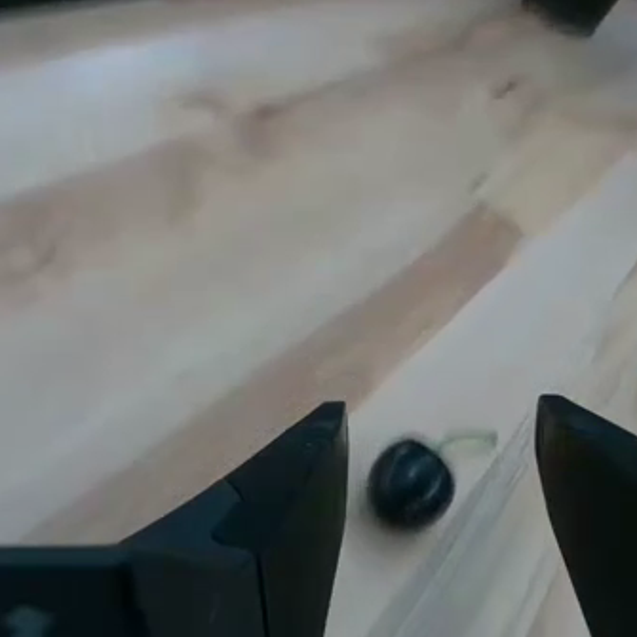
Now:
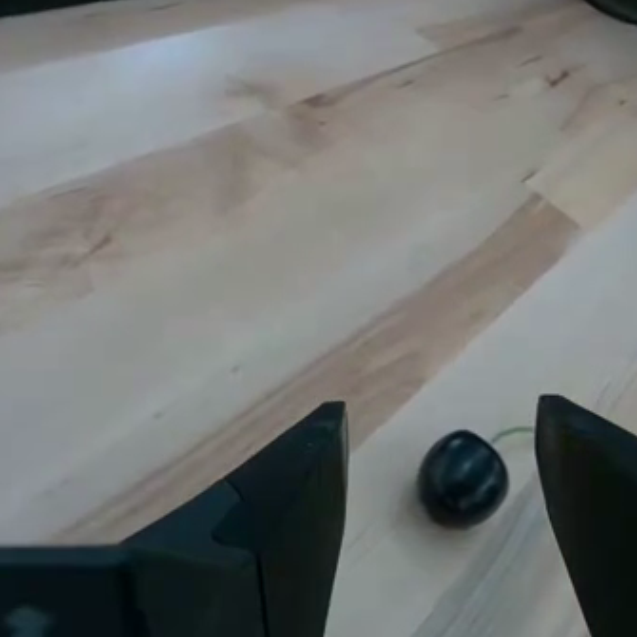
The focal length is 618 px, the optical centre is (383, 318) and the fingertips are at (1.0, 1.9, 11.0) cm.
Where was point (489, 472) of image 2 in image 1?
[435, 478]
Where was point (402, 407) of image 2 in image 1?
[353, 413]
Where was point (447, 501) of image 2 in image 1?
[396, 506]
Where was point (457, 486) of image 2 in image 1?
[405, 492]
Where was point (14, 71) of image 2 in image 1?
out of view
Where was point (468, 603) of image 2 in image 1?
[419, 602]
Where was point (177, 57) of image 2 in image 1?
[119, 70]
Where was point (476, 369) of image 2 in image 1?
[424, 376]
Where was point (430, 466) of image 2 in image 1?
[378, 473]
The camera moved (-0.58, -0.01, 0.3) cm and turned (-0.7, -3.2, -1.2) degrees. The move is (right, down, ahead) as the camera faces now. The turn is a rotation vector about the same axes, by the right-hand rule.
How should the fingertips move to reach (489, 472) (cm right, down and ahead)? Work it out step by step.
In image 1: (435, 478)
Lens distortion: small
Without the rotation = (435, 478) rotated by (0.7, 3.2, 1.2) degrees = (466, 472)
Shift in x = 466 − 489 = -23 px
Pixels from centre = 466 − 383 = 83 px
Depth = (focal length × move right − pixels from centre × move ahead) / shift = (618 × (-0.58) − 83 × 0.3) / (-23) = (-358.44 − 24.9) / (-23) = -383.34 / (-23) = 16.7 cm
Right of the camera = (x − centre x) × depth / focal length = (489 − 383) × 16.7 / 618 = 2.9 cm
Down from the camera = (y − centre y) × depth / focal length = (472 − 318) × 16.7 / 618 = 4.2 cm
Offset = (right, down, depth) − fingertips = (2.9, 4.2, 16.7) − (1.0, 1.9, 11.0) = (1.9, 2.3, 5.7) cm
Between the fingers? no
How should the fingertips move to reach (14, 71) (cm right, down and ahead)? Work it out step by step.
In image 1: out of view, so can't triangulate
Depth ≈ 23.5 cm
Right of the camera ≈ -14.2 cm
Down from the camera ≈ -9.5 cm
Offset = (right, down, depth) − fingertips = (-14.2, -9.5, 23.5) − (1.0, 1.9, 11.0) = (-15.2, -11.4, 12.5) cm
Between the fingers? no
